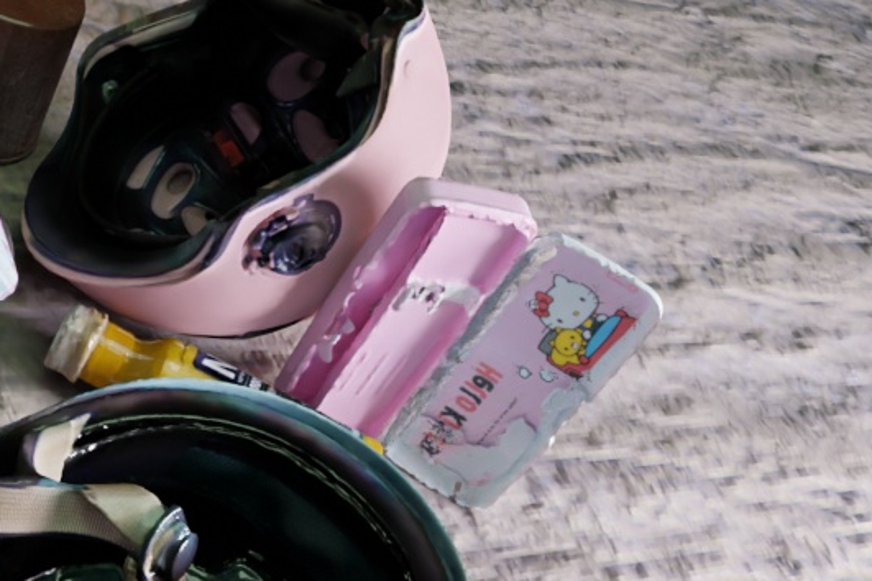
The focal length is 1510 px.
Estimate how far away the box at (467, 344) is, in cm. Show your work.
Opposite edges: (577, 241), (415, 480)
Real size ≈ 15.6 cm
Apparent size = √((577 - 415)² + (480 - 241)²) = 289 px
Distance = focal length × real size / apparent size = 1510 × 15.6 / 289 = 81.5 cm
